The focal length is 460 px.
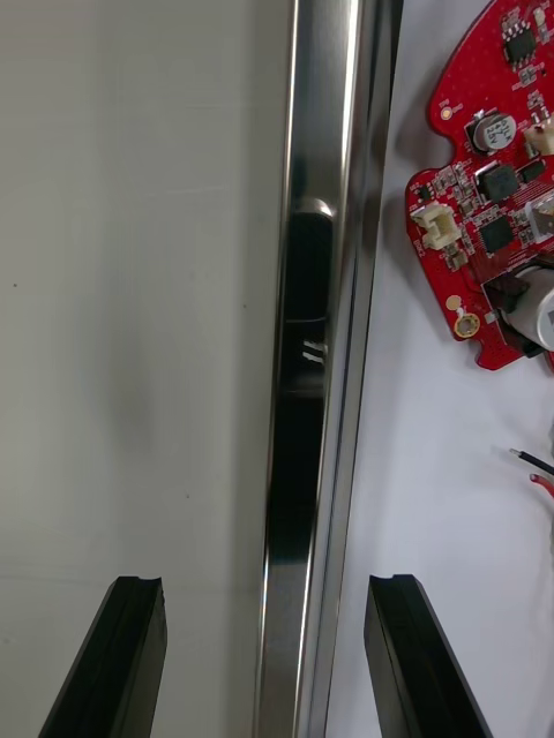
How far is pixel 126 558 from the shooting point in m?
0.137

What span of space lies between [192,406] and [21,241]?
0.059 metres

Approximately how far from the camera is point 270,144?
0.103 metres

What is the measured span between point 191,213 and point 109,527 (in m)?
0.093

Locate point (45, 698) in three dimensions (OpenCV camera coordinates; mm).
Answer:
(-77, 114, 156)

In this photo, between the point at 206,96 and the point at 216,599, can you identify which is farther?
the point at 216,599

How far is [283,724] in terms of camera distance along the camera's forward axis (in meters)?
0.113

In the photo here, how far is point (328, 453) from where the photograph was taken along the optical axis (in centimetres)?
9.2

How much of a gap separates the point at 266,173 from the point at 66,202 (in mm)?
49

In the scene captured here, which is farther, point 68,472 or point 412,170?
point 68,472

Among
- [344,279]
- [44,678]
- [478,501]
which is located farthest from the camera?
[44,678]

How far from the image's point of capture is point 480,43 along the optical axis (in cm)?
8.4

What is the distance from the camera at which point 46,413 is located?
0.125m

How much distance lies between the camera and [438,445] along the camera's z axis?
0.120 m

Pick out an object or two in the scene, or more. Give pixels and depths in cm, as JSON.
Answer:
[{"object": "board", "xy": [496, 231], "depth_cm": 9.6}]

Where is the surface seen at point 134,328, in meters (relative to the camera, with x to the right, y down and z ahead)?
(-0.034, -0.010, 0.117)

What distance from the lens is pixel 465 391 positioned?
0.116 metres

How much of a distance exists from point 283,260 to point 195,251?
0.122 ft
